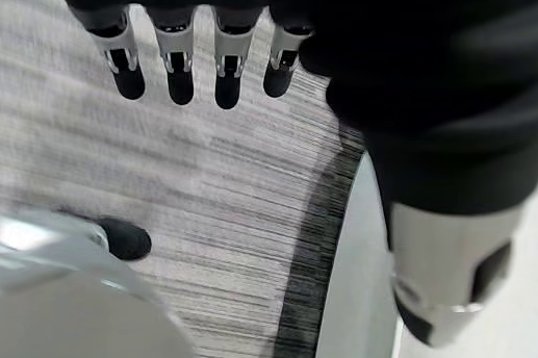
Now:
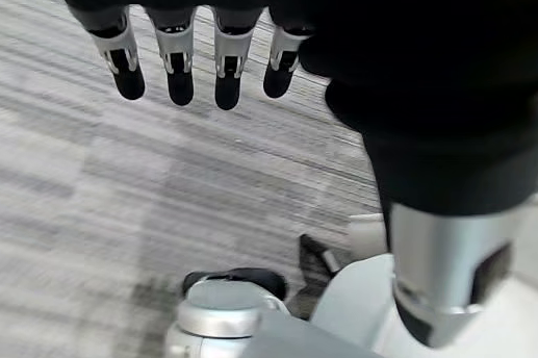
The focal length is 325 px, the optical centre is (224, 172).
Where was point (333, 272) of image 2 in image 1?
hidden
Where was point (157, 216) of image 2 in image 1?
hidden
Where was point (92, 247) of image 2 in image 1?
hidden
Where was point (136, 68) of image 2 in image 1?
on the gripper
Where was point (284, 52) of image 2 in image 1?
on the gripper
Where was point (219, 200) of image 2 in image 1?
hidden
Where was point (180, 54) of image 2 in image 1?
on the gripper
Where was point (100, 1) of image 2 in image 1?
on the gripper
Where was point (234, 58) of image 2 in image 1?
on the gripper
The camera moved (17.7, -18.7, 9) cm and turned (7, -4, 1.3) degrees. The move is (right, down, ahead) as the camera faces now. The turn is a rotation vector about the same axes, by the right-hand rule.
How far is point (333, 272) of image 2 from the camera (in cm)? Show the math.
In image 1: hidden, so can't triangulate
Estimated depth ≈ 57.8 cm
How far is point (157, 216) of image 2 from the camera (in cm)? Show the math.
In image 1: hidden, so can't triangulate
Estimated depth ≈ 57.1 cm
